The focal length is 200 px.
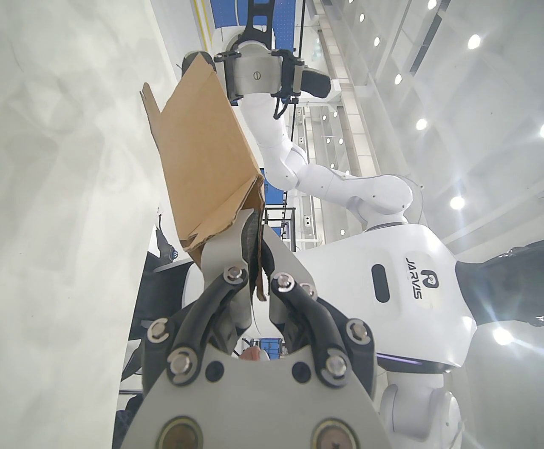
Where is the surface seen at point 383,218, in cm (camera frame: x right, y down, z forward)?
(30.8, -2.4, 49.8)

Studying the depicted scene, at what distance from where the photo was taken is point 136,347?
733 millimetres

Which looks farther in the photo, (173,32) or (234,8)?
(234,8)

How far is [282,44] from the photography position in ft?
7.64

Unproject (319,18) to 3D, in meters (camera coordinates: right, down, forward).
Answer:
(1.904, -6.672, 6.003)

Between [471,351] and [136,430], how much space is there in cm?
450.4

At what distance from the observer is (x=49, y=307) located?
0.661 feet

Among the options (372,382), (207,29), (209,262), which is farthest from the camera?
(207,29)

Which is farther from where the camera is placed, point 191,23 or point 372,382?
point 191,23

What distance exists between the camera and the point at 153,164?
41.0cm

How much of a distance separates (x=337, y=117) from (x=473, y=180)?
3.96 m

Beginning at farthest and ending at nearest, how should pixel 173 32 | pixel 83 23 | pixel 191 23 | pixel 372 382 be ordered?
1. pixel 191 23
2. pixel 173 32
3. pixel 83 23
4. pixel 372 382

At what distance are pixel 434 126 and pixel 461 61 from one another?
3.795ft

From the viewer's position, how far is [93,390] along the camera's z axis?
25.2cm

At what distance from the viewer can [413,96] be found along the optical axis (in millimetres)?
4221

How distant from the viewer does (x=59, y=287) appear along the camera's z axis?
216 millimetres

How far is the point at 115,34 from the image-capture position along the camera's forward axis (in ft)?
0.91

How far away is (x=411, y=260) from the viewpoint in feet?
1.17

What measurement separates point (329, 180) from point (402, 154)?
16.994ft

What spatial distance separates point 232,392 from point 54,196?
0.28 m

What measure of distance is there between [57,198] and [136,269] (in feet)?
0.60

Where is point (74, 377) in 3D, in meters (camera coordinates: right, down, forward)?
(-0.226, 0.182, 0.225)

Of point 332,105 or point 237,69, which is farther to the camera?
point 332,105
